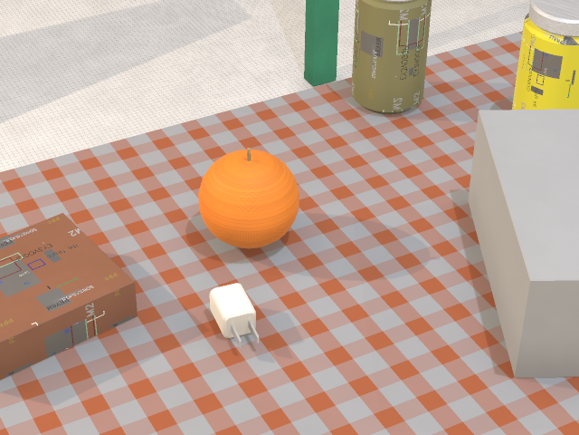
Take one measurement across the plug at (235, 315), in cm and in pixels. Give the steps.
Physical size: about 2.7 cm
Opposite edges: (218, 324), (253, 307)
Size in the image = sqrt((253 - 218)^2 + (324 - 307)^2) = 39 px
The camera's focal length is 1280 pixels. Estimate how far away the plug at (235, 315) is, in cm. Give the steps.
Distance from the camera = focal length * physical size / size in the image = 1280 * 2.7 / 39 = 88.6 cm
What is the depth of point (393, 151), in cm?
108.8
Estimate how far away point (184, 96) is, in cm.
246.5
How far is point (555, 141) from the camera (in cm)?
94.6
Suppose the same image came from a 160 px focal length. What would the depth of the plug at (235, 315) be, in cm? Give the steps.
Distance from the camera = focal length * physical size / size in the image = 160 * 2.7 / 39 = 11.1 cm
